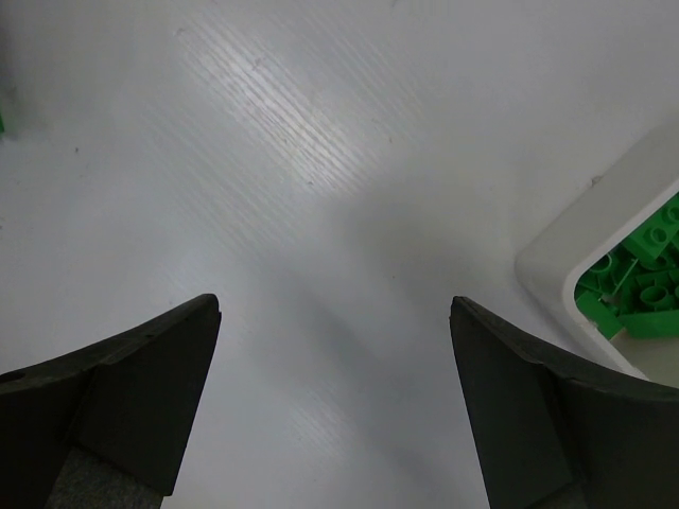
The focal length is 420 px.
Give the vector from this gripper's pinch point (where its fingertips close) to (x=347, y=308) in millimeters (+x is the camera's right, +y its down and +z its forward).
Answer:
(5, 17, 119)

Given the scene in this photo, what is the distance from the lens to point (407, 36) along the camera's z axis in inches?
9.66

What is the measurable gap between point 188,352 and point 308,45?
0.654 feet

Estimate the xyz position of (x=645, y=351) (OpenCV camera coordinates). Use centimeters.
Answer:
(15.8, 5.3, 21.9)

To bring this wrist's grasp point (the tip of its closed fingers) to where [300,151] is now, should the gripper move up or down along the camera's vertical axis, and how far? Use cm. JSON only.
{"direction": "up", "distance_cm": 8.1}

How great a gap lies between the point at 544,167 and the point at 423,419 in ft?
0.589

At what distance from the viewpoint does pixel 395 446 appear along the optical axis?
280mm

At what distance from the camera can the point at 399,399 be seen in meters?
0.275

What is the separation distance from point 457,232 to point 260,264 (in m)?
0.126

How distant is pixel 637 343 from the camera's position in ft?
0.746

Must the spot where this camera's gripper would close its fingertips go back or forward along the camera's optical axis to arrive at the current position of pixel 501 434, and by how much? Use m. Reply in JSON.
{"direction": "back", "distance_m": 0.050}

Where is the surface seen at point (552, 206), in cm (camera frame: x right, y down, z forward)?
(12.6, -2.8, 25.6)

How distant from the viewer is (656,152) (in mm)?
214

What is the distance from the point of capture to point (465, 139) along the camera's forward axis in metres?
0.252

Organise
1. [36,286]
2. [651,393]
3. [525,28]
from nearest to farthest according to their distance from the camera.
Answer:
1. [651,393]
2. [525,28]
3. [36,286]

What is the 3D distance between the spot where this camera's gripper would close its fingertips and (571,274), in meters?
0.101

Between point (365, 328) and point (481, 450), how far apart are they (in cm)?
15.7

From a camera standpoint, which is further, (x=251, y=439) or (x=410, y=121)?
(x=251, y=439)

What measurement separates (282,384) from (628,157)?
0.255 meters

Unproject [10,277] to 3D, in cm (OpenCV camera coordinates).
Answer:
(-22.3, 1.7, 27.1)

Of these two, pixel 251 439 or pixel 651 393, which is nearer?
pixel 651 393

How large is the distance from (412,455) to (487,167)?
196mm

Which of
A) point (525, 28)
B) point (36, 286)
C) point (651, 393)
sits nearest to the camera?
point (651, 393)

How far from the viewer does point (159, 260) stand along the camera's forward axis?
0.267 metres

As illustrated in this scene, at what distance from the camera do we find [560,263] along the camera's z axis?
188 mm

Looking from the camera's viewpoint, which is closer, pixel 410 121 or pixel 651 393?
pixel 651 393

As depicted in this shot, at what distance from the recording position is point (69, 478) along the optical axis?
2.85 inches
